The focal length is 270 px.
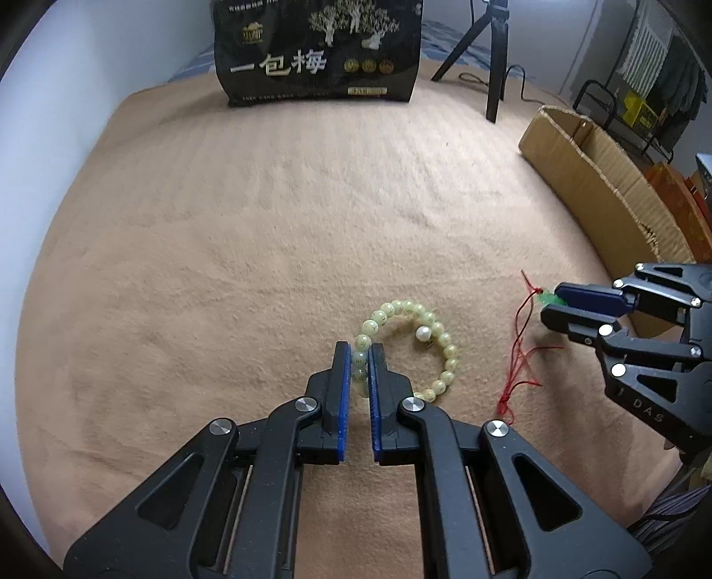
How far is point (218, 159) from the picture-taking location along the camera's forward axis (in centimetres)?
21.5

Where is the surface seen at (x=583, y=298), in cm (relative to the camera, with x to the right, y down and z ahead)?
(14.8, 1.1, 13.3)

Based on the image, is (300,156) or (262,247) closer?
(262,247)

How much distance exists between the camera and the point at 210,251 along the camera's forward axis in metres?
0.169

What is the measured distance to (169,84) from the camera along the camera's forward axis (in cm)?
31.8

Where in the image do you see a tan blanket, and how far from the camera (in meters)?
(266, 222), 0.182 meters

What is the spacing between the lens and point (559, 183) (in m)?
0.213

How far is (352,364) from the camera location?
123 millimetres

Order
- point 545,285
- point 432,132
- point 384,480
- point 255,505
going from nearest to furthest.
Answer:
1. point 255,505
2. point 384,480
3. point 545,285
4. point 432,132

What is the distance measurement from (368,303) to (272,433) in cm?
10.7

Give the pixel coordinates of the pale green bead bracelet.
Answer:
(438, 338)

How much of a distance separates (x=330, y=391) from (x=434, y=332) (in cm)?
8.5

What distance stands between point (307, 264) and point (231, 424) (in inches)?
4.61

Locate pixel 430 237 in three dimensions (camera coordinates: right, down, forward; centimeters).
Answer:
(5.1, -3.0, 18.4)

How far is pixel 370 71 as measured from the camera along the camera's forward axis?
24.8cm

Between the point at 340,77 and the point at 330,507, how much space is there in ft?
1.256

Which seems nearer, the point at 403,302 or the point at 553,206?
the point at 403,302

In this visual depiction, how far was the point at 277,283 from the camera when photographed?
0.161 meters

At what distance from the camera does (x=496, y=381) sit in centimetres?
14.0
